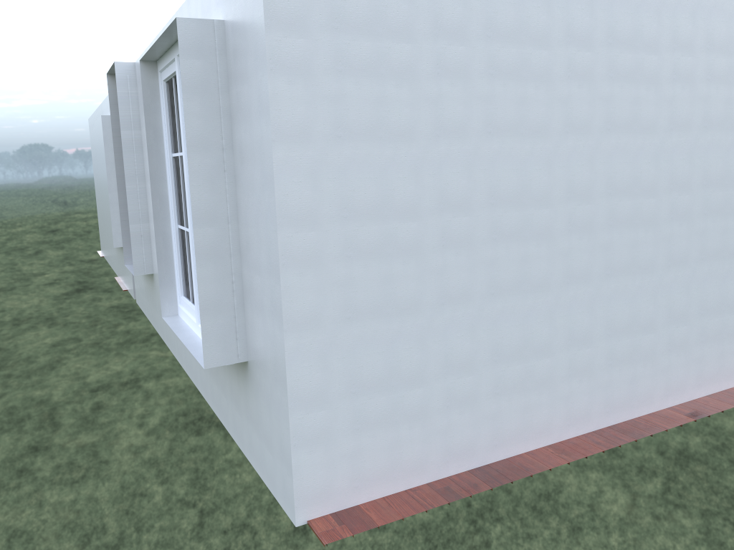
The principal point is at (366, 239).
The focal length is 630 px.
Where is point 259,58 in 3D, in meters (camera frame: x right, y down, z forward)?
(-0.52, -0.88, 3.07)

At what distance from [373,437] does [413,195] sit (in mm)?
1327

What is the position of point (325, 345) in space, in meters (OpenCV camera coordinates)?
(-0.21, 0.55, 3.26)

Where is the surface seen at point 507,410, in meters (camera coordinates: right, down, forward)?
(0.85, 1.04, 3.86)

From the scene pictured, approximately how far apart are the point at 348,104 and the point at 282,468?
1953 millimetres

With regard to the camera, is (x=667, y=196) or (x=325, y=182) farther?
(x=667, y=196)

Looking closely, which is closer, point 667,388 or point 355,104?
point 355,104

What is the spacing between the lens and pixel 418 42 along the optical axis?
335 cm

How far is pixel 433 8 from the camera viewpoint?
132 inches

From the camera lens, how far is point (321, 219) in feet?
10.5

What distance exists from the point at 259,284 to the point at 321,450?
937 millimetres

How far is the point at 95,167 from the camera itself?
13498mm

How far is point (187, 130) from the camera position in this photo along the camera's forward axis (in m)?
3.53

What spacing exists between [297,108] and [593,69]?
1.97 m

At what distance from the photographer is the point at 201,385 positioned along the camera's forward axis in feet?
17.2

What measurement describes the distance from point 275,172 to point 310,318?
2.48 feet

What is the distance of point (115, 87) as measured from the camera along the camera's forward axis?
7634mm

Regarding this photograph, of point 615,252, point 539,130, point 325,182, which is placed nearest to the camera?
point 325,182

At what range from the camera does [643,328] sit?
4.34m

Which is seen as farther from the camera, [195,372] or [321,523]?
[195,372]

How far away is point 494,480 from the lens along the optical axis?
3.64 metres

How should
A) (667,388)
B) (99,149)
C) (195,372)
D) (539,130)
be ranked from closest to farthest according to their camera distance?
(539,130), (667,388), (195,372), (99,149)

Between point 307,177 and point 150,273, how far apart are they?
4.56m
